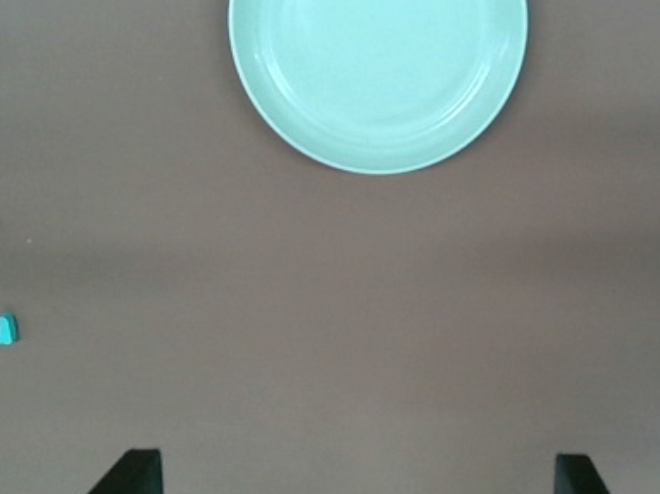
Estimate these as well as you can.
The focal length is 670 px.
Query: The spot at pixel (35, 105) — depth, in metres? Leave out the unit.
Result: 0.508
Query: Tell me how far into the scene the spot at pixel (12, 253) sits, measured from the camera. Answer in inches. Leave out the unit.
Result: 21.9
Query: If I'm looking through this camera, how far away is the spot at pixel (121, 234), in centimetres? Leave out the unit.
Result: 54.1
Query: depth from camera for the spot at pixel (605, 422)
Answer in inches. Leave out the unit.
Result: 22.2
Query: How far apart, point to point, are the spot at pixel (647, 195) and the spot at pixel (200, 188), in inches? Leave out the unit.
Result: 13.4
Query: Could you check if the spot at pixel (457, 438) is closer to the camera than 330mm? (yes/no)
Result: no
